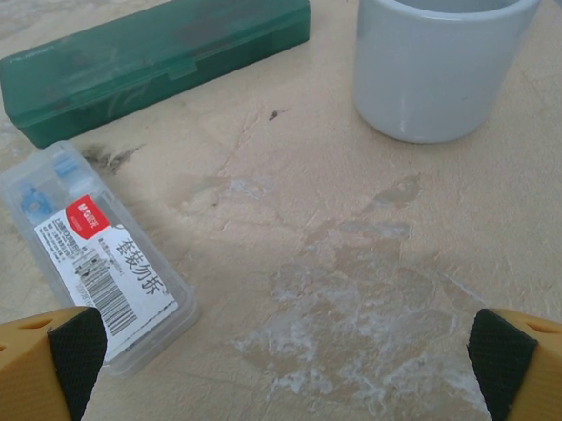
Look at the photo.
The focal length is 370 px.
- To end up at the grey cup, should the green pencil case @ x=152, y=54 be nudged left or right?
- right
- Would moving the gripper ahead by 10 inches leave its fingertips short of the green pencil case @ x=152, y=54? (Y/N)
- N
- Is the green pencil case @ x=152, y=54 supposed to come closer to the camera or go farther from the camera to get to the grey cup?
- closer
- As seen in this image, should the gripper go down or up to get clear of the green pencil case @ x=152, y=54?
- down
